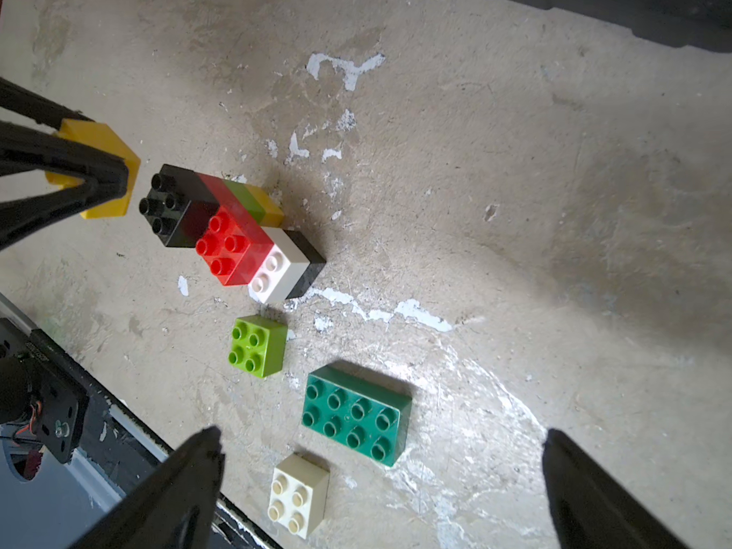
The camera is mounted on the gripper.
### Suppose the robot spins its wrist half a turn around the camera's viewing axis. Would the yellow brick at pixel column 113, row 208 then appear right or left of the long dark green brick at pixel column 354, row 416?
Right.

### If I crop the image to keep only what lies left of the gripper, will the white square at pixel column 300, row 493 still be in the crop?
Yes.

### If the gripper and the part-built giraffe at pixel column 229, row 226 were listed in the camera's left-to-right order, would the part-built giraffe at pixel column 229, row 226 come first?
Yes.

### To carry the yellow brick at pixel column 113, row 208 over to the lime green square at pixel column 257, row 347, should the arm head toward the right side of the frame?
Yes.

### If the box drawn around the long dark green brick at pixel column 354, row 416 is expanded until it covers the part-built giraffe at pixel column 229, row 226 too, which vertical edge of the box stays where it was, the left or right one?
Right.

